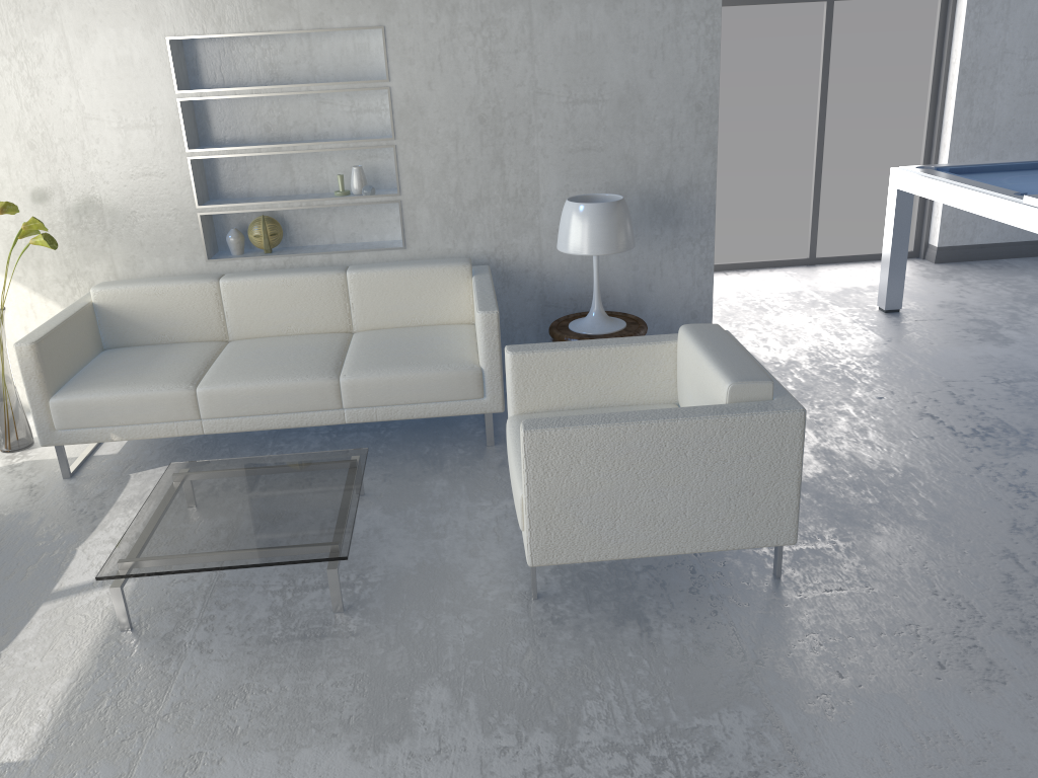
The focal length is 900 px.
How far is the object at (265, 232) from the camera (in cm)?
429.0
